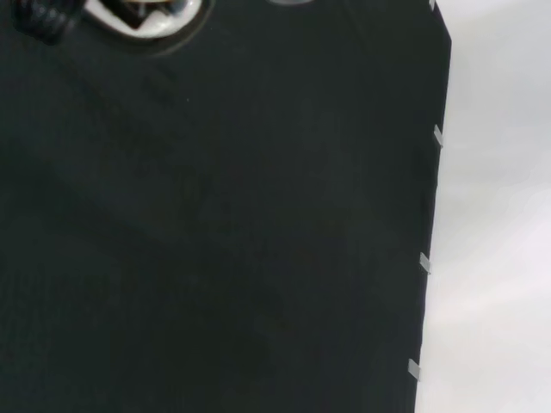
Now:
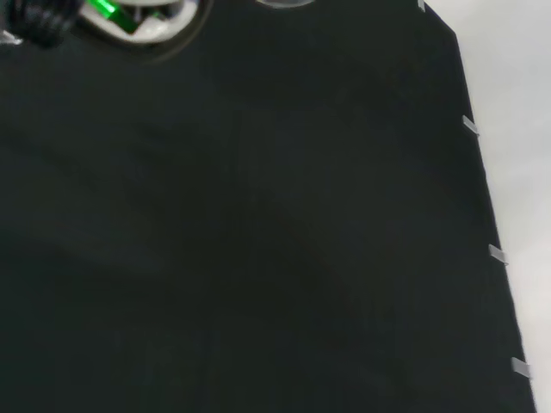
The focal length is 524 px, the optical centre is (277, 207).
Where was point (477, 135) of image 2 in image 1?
[441, 147]
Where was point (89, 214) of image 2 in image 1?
[86, 136]
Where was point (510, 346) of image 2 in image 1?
[410, 347]
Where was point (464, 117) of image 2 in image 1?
[436, 126]
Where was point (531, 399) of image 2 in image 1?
[414, 398]
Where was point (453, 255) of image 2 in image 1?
[390, 256]
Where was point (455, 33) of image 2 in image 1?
[451, 41]
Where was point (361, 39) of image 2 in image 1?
[373, 21]
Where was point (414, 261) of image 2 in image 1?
[358, 254]
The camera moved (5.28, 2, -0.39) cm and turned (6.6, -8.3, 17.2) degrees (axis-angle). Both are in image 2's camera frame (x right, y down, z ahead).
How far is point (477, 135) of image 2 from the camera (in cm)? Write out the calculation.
Same point in image 1: (441, 147)
Lens distortion: small
Without the rotation = (441, 147) rotated by (-6.6, 8.3, -17.2) degrees = (508, 146)
Parallax in x = 508 - 477 = 31 px
Pixels from centre = 508 - 277 = 231 px
Depth = (focal length · move right - pixels from centre · move ahead) / parallax = (524 · 5.28 - 231 · (-0.39)) / 31 = (2766.72 - (-90.09)) / 31 = 2856.81 / 31 = 92.2 cm
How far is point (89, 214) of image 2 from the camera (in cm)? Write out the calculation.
Same point in image 1: (86, 136)
Lens distortion: small
Without the rotation = (86, 136) rotated by (-6.6, 8.3, -17.2) degrees = (165, 244)
Parallax in x = 165 - 89 = 76 px
Pixels from centre = 165 - 277 = -112 px
Depth = (focal length · move right - pixels from centre · move ahead) / parallax = (524 · 5.28 - (-112) · (-0.39)) / 76 = (2766.72 - 43.68) / 76 = 2723.04 / 76 = 35.8 cm
